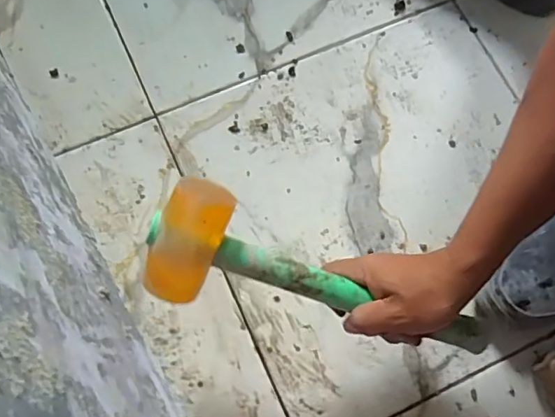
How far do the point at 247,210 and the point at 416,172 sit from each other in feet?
0.647

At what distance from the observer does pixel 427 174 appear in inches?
23.27

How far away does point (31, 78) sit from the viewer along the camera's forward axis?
1.980 feet

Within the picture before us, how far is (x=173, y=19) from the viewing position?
63.5 centimetres

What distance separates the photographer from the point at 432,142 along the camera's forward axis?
1.978 feet

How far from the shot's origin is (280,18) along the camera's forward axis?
63.7 cm

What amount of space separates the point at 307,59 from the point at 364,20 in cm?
9.4

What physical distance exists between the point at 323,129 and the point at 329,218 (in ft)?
0.350

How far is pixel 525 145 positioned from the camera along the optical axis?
0.381 metres

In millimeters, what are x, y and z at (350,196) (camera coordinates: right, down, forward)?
(82, -13, 580)

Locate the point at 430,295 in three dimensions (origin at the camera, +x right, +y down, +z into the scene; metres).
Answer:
(0.121, 0.069, 0.411)

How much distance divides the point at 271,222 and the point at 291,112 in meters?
0.133

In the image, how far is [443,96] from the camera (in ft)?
2.026

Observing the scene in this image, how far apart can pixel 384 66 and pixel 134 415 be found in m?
0.488

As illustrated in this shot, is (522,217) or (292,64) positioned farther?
(292,64)

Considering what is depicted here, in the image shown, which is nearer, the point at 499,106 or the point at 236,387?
the point at 236,387

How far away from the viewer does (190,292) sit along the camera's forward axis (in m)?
0.406

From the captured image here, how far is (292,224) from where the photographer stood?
56.8 cm

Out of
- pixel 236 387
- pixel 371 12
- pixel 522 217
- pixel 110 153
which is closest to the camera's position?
pixel 522 217

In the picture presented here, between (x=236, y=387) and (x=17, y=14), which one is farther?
(x=17, y=14)

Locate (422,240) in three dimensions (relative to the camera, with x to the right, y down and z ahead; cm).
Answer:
(15.8, 3.5, 56.9)

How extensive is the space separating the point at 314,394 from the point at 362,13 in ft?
1.491

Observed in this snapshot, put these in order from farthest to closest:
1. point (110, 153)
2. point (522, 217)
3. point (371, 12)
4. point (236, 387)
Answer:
point (371, 12) > point (110, 153) > point (236, 387) > point (522, 217)
